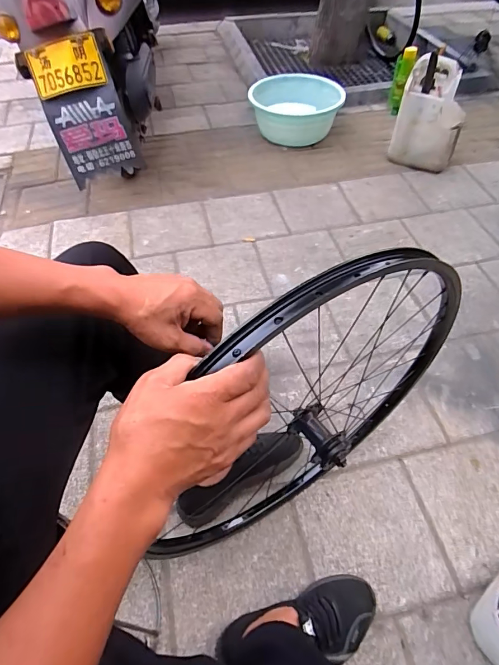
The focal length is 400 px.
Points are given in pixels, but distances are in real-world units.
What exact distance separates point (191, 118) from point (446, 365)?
142.7cm

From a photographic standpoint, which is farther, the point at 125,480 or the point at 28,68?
the point at 28,68

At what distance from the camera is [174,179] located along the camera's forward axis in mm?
1414

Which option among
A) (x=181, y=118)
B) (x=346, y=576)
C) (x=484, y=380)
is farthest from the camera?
(x=181, y=118)

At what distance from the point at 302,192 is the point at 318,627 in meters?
1.205

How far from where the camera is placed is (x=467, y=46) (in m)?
1.844

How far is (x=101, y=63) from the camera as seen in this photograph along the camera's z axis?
1020 millimetres

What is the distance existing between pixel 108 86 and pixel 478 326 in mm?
1143

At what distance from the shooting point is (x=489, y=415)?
0.875 meters

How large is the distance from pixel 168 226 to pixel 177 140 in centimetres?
53.2

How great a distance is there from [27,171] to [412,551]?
1664 mm

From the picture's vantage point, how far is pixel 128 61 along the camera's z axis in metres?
1.228

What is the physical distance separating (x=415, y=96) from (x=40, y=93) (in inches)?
43.49

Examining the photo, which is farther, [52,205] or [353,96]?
[353,96]

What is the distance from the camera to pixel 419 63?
1.241 metres

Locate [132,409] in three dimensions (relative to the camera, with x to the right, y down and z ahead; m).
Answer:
(-0.093, 0.062, 0.317)

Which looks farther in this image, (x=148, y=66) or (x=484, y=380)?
(x=148, y=66)

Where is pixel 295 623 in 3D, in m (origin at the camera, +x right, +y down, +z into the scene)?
(0.067, 0.424, 0.579)

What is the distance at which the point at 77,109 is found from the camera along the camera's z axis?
1066 mm

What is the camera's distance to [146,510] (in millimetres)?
296

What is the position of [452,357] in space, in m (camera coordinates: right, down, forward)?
(0.486, 0.061, 0.951)

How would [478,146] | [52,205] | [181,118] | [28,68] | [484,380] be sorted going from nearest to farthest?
1. [484,380]
2. [28,68]
3. [52,205]
4. [478,146]
5. [181,118]

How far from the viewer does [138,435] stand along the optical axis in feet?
1.002
